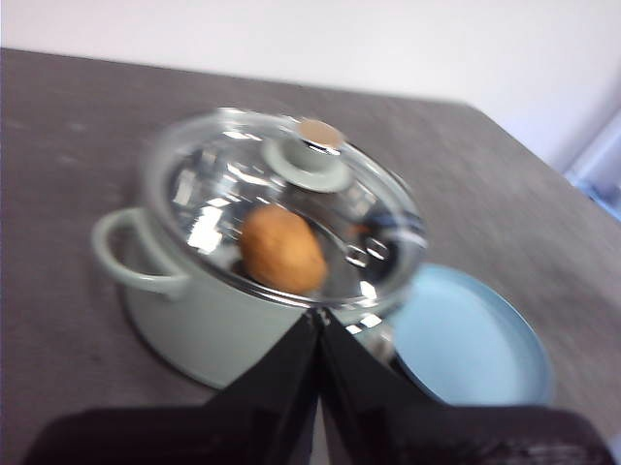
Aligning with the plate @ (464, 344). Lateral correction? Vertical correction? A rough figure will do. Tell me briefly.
You'd go 0.16 m right and 0.22 m down.
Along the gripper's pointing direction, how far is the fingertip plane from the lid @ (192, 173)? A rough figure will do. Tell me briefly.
Something like 0.25 m.
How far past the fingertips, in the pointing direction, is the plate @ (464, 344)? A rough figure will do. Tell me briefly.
Around 0.30 m forward.
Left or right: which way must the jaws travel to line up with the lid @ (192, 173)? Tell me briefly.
Left!
